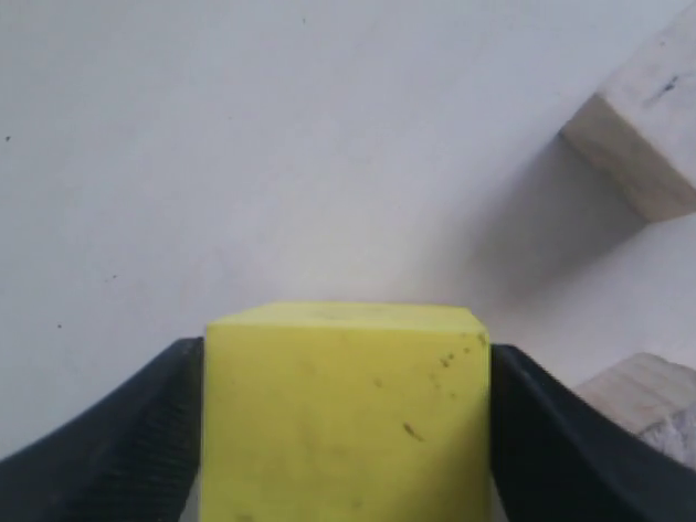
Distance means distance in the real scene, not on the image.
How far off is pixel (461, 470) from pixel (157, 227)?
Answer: I'd say 132 mm.
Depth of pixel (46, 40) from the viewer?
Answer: Around 192 mm.
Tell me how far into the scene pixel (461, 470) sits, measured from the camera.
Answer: Around 95 mm.
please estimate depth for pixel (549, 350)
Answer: That's 167 mm.
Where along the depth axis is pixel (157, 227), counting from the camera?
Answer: Roughly 185 mm from the viewpoint.
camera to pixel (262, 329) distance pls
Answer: Its depth is about 97 mm.
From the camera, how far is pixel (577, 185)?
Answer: Roughly 167 mm.
